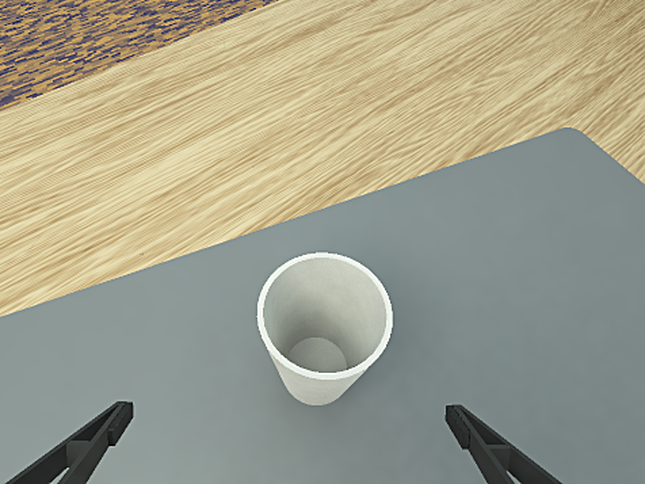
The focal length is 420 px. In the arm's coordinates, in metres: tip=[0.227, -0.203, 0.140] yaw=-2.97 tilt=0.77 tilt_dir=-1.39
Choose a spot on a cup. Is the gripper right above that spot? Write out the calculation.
Cup: pixel (323, 324)
Going straight down, the gripper lands at: (291, 465)
Error right in the picture ≈ 0.020 m
Error up in the picture ≈ 0.083 m
Picture right, in the arm's axes = (cos(yaw), sin(yaw)) = (cos(-2.97), sin(-2.97)) = (-0.985, -0.171)
Picture up, in the arm's axes = (-sin(yaw), cos(yaw)) = (0.171, -0.985)
Move = error right * picture right + error up * picture up = 0.020 * (-0.985, -0.171) + 0.083 * (0.171, -0.985) = (-0.006, -0.085) m
Target = tip + move = (0.227, -0.203) + (-0.006, -0.085) = (0.221, -0.288) m
Distance to move = sqrt((-0.006)^2 + (-0.085)^2) = 0.085 m
Lined up (within 0.02 m)? 0.085 >= 0.02, so no
